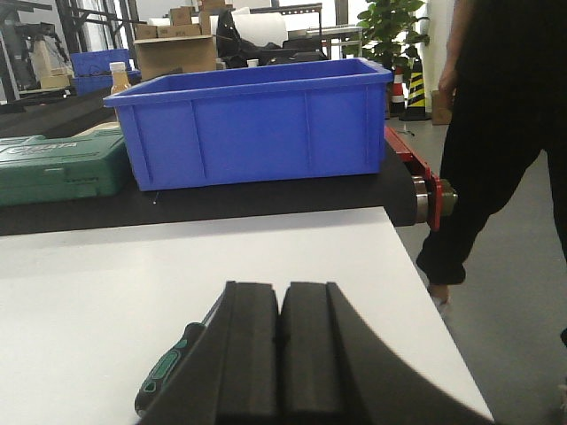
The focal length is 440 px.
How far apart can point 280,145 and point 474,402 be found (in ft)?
1.627

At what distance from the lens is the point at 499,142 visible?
1.099 m

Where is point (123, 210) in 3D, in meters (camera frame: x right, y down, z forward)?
(-0.284, 0.020, 0.775)

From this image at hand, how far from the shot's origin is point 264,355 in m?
0.089

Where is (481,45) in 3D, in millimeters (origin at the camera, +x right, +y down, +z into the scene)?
(473, -371, 1078)

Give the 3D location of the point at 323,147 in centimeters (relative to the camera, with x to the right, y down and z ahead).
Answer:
(6.5, -8.8, 74.9)

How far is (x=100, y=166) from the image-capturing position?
775mm

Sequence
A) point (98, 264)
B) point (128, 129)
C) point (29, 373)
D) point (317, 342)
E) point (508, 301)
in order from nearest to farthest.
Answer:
point (317, 342), point (29, 373), point (98, 264), point (128, 129), point (508, 301)

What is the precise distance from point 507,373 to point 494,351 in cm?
9.0

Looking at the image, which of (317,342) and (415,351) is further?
(415,351)

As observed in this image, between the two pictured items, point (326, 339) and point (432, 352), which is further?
point (432, 352)

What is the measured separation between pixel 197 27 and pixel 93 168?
2033 mm

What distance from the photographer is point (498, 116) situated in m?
1.075

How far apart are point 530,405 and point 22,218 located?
1333 millimetres

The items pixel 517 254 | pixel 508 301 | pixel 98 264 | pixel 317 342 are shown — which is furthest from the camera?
pixel 517 254

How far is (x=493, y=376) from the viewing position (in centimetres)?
134.0

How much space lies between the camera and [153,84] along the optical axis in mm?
929

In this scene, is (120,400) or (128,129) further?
(128,129)

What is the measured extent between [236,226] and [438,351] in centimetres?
38.8

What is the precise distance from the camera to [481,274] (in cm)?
183.2

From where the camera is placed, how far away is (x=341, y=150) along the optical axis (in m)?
0.751

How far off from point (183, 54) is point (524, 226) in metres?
2.030

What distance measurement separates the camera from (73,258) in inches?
26.28
